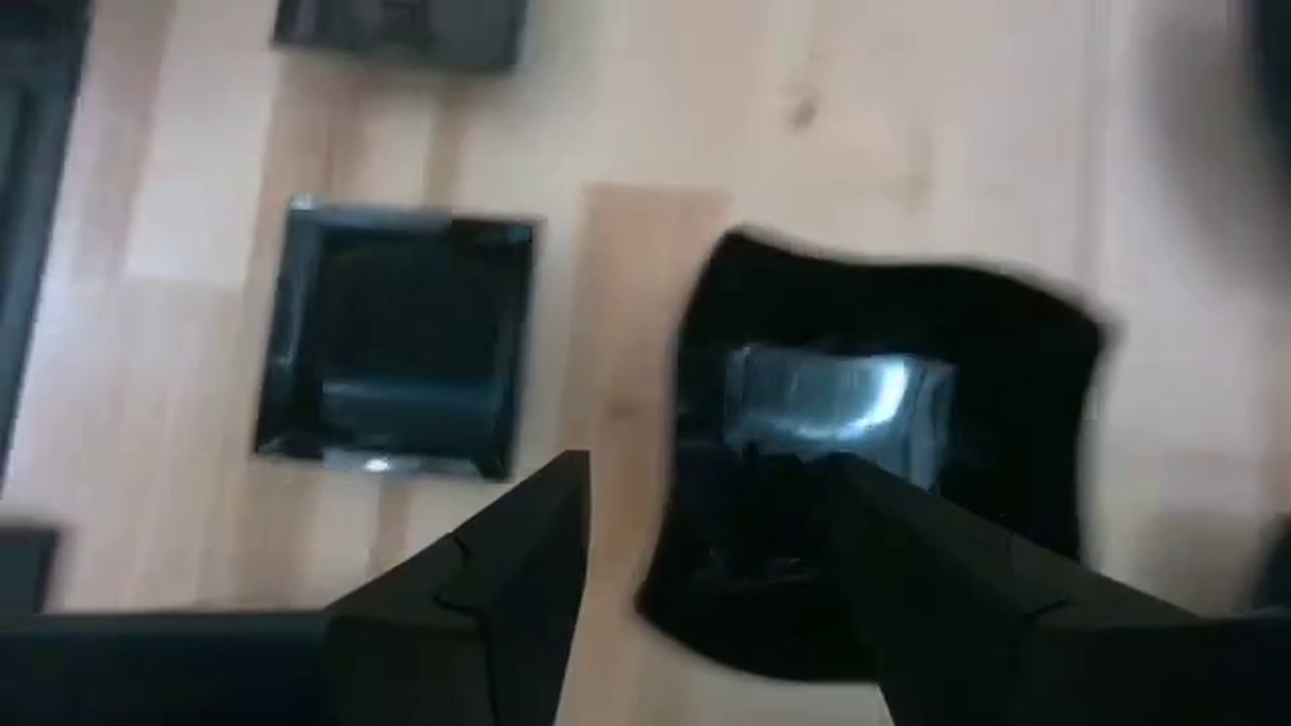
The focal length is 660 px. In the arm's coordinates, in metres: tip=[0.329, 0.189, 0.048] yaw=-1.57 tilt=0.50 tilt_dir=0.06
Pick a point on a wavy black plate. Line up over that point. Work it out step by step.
Wavy black plate: at (1021, 400)
Going straight down, the gripper lands at: (702, 472)
Error right in the picture ≈ 0.066 m
Error up in the picture ≈ 0.015 m
Picture right, in the arm's axes = (cos(yaw), sin(yaw)) = (cos(-1.57), sin(-1.57)) = (0.001, -1.000)
Picture up, in the arm's axes = (-sin(yaw), cos(yaw)) = (1.000, 0.001)
Move = error right × picture right + error up × picture up = 0.066 × (0.001, -1.000) + 0.015 × (1.000, 0.001) = (0.015, -0.066) m
Target = tip + move = (0.329, 0.189) + (0.015, -0.066) = (0.344, 0.123) m
Length of the move = √(0.015² + (-0.066)²) = 0.068 m
Lined up to begin with (within 0.02 m)? 0.068 ≥ 0.02, so no
